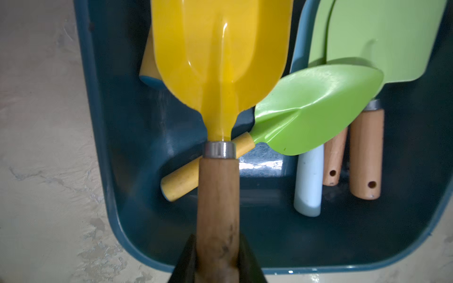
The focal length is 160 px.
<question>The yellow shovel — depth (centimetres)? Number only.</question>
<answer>9.0</answer>
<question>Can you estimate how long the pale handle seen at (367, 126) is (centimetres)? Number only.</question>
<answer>7.8</answer>
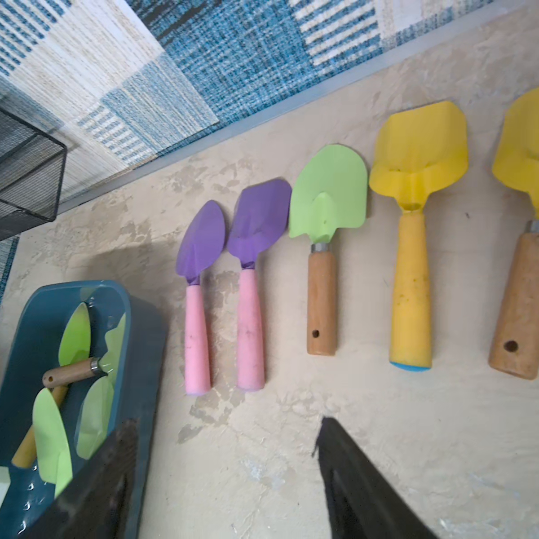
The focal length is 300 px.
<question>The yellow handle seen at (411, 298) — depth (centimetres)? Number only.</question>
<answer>20.7</answer>
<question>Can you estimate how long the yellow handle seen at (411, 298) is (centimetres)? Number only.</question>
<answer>10.1</answer>
